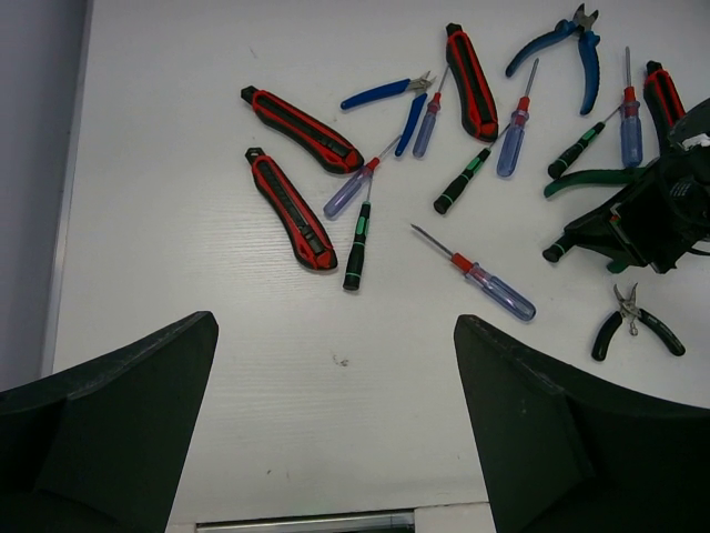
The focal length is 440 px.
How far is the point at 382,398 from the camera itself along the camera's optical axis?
0.429 meters

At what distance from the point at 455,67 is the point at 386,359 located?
1.149 ft

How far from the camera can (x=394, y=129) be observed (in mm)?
499

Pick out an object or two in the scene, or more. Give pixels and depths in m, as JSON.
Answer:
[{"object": "table", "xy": [168, 133], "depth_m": 0.484}]

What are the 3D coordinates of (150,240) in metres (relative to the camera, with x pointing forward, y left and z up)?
(0.455, 0.211, 0.035)

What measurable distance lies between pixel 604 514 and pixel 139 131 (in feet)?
1.761

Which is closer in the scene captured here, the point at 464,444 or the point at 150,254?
the point at 464,444

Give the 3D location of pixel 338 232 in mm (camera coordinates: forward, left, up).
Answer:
(467, 13, 44)

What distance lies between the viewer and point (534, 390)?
0.284ft

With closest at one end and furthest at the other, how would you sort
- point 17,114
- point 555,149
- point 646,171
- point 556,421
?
1. point 556,421
2. point 646,171
3. point 17,114
4. point 555,149

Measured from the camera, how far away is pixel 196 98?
49.6cm

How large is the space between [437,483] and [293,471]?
13.8cm

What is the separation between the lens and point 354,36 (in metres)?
0.527

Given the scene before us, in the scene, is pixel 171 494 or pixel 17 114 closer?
pixel 171 494

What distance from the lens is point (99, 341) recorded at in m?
0.428

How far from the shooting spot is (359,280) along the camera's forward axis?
1.495ft

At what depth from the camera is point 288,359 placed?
433 mm

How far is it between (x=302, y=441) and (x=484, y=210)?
30.9 centimetres
